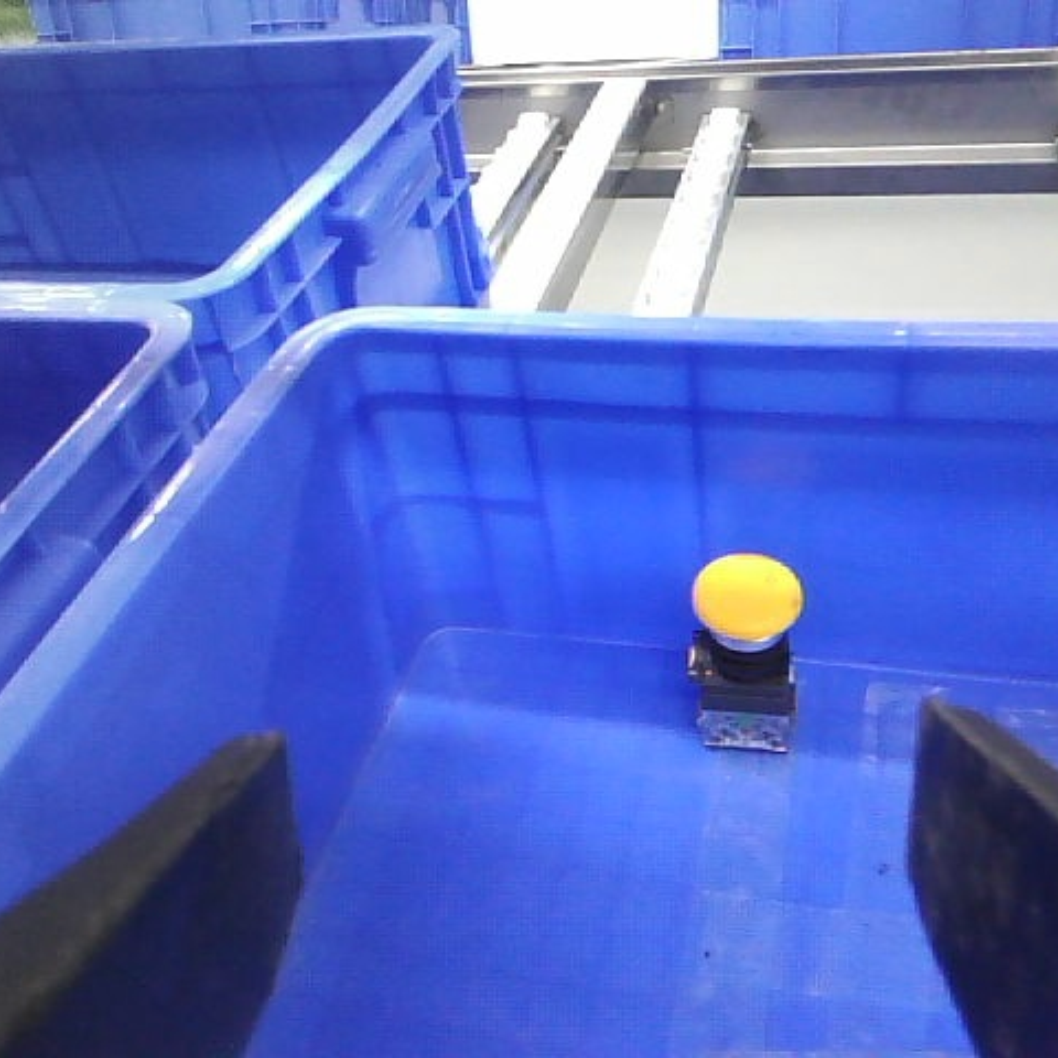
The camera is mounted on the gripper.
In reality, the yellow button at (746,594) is 0.037 meters wide.
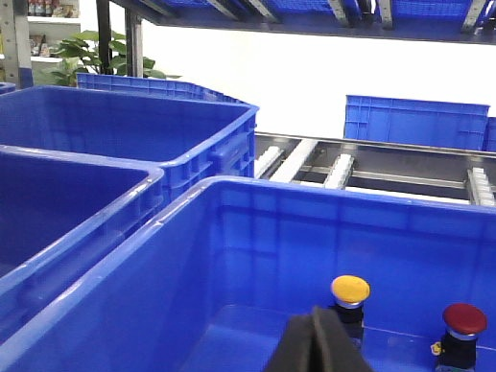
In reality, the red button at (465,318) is 0.037 meters wide.
